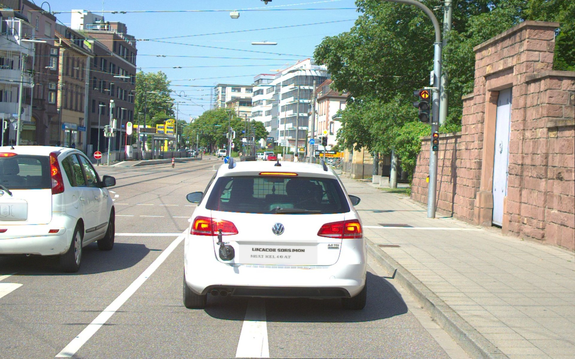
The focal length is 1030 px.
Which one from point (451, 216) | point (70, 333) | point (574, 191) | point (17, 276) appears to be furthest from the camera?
point (451, 216)

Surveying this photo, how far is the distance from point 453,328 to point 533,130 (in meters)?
10.2

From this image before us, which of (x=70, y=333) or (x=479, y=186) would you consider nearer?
(x=70, y=333)

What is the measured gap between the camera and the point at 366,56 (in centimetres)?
3780

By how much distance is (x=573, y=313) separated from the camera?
937 cm

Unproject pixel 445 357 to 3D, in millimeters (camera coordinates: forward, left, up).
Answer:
(7863, -1223, -1387)

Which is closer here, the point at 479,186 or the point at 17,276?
the point at 17,276

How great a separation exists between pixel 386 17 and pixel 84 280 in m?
23.6

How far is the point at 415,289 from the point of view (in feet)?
37.7

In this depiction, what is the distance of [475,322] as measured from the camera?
8869mm

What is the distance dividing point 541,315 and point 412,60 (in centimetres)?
2767

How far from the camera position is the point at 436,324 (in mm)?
9413

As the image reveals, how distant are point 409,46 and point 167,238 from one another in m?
18.4

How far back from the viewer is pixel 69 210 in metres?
12.6

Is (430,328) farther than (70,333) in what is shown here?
Yes

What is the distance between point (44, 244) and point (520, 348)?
6.41 metres

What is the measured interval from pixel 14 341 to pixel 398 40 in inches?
1148

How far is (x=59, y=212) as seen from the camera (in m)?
12.2

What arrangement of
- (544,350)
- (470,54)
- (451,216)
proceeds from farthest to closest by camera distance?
1. (470,54)
2. (451,216)
3. (544,350)

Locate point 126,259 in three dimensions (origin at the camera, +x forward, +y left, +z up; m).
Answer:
(14.07, 2.18, -1.14)

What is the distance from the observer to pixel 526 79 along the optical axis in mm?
18984

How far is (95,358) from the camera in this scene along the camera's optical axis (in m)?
7.64

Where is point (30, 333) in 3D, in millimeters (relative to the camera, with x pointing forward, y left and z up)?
(8602, 2135, -1314)
